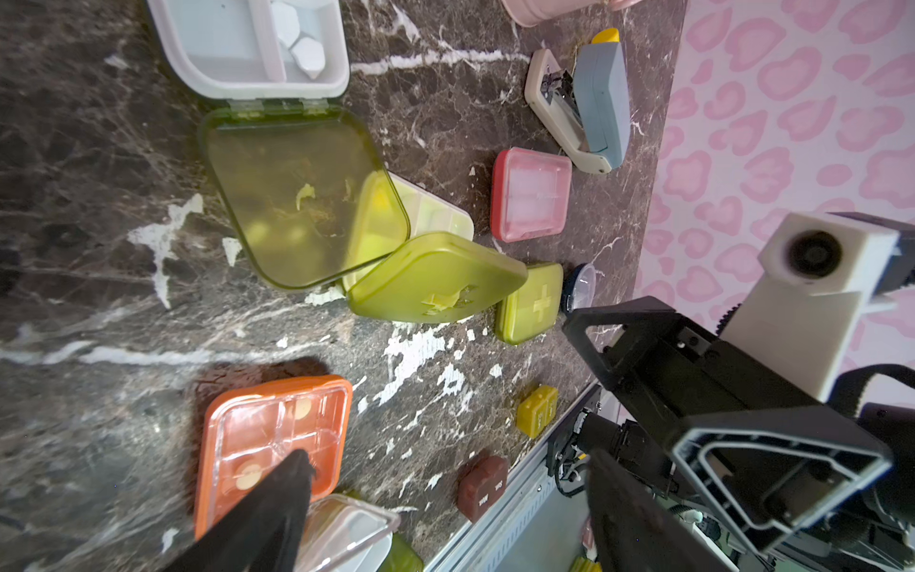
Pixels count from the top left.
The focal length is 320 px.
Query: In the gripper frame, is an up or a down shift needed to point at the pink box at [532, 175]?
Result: up
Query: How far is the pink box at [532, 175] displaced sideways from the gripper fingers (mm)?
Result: 69 mm to the right
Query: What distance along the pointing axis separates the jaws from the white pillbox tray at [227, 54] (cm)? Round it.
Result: 7 cm
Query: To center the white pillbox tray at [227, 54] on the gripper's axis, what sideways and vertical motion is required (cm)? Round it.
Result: 8 cm to the left and 11 cm up
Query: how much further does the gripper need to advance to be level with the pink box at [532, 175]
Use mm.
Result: 207 mm
